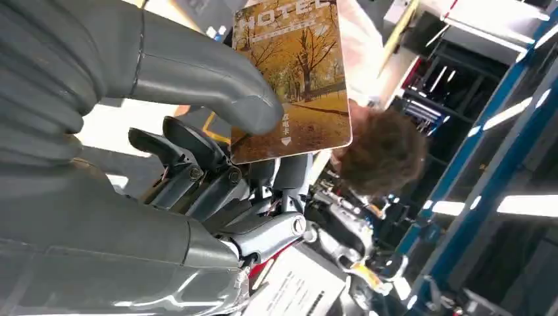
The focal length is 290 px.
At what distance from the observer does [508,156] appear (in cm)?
358.0

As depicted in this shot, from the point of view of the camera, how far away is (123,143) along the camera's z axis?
0.561 m

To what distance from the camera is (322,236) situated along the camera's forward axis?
183.8 cm

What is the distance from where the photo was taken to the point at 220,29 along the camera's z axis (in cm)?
61.2

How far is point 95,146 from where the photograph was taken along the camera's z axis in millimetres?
507

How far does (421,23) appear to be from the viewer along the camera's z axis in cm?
282.6

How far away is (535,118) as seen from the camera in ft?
11.552

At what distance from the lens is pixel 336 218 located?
1966mm
